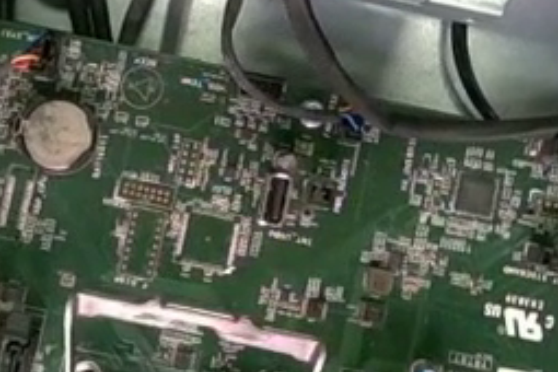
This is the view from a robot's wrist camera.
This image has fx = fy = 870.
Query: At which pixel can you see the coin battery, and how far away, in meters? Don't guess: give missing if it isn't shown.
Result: x=51, y=125, 0.250 m
